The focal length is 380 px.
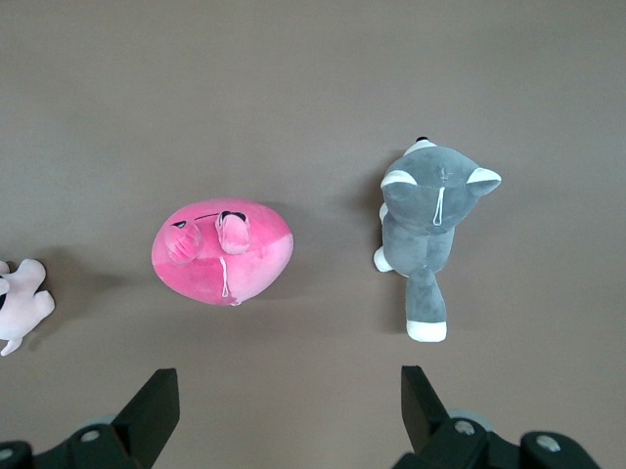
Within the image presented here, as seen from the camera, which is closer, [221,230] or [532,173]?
[221,230]

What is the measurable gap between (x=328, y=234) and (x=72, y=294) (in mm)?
425

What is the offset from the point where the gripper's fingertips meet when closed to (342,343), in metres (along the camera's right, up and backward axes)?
(0.055, -0.115, -0.450)

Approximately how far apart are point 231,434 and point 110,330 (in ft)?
0.861

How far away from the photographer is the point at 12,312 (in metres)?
0.542

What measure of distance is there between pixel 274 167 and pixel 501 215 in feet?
1.205

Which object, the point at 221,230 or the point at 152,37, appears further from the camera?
the point at 152,37

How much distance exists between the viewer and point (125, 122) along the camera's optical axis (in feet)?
1.935

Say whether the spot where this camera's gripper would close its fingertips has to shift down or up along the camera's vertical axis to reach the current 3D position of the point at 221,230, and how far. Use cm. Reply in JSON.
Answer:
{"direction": "up", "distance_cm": 6.6}

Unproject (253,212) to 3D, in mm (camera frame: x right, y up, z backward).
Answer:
(-79, 30, -484)

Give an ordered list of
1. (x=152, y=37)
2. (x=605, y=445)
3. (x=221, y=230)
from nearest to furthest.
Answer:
1. (x=221, y=230)
2. (x=152, y=37)
3. (x=605, y=445)

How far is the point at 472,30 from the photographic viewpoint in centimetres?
57.9

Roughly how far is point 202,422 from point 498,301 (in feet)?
1.716

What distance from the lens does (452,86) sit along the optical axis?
58.5 cm

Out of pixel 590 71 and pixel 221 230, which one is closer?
pixel 221 230

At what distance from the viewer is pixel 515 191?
1.955 ft

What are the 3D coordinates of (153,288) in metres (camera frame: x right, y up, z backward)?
(-0.262, -0.085, -0.608)

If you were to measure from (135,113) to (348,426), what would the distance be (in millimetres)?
610

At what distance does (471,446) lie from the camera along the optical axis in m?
0.097

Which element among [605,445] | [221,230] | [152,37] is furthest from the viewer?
[605,445]

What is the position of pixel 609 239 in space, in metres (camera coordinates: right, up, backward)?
(0.472, -0.006, -0.600)

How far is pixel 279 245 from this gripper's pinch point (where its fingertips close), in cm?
34.3

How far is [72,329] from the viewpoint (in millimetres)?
612

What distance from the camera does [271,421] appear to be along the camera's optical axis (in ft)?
2.044

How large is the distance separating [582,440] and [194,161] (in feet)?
2.564

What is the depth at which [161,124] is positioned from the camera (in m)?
0.590

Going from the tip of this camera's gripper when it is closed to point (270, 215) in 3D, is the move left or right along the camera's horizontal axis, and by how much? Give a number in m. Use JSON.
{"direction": "left", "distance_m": 0.050}
